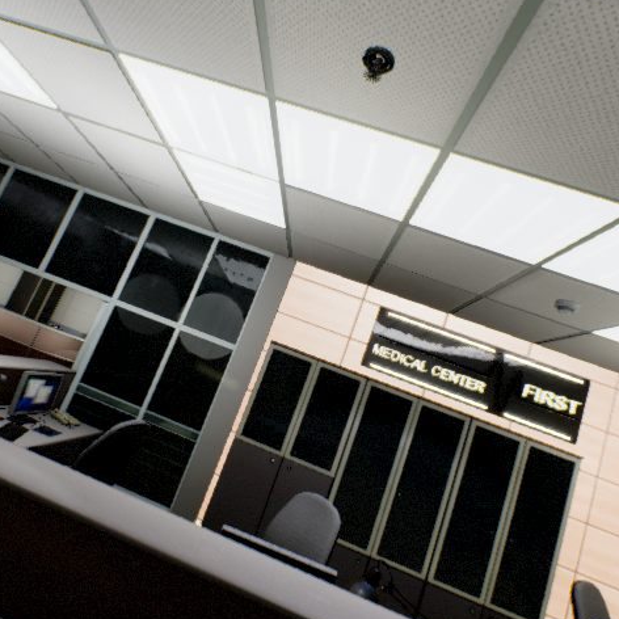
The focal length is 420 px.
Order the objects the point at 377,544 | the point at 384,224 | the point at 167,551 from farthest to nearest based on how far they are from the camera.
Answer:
the point at 377,544 → the point at 384,224 → the point at 167,551

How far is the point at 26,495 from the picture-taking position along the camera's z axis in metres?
1.41

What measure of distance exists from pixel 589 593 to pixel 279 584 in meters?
3.67

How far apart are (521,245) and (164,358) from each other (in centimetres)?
396

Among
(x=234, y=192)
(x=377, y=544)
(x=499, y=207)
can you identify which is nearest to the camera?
(x=499, y=207)

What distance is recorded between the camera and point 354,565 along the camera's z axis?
13.5 feet

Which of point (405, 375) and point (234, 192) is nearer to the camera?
point (234, 192)

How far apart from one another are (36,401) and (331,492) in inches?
112

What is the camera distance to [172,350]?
16.6ft

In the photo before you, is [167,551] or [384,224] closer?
[167,551]

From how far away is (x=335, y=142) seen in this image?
2.51 metres

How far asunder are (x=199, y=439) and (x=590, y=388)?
177 inches

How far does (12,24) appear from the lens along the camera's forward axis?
8.02ft

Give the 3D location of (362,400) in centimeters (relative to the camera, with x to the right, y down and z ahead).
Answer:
(53, 94, 441)

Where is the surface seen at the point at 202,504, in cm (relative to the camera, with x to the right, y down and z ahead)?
(-122, 219, 472)

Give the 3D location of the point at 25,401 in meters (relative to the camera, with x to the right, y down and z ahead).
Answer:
(-2.32, 0.75, 3.31)

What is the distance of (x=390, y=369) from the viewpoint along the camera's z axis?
16.3ft

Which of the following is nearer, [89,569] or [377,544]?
[89,569]

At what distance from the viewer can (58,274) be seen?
17.2 ft

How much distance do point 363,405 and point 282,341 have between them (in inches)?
49.8

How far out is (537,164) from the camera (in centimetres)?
213

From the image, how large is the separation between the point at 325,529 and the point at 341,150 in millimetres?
2447

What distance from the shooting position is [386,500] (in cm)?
423
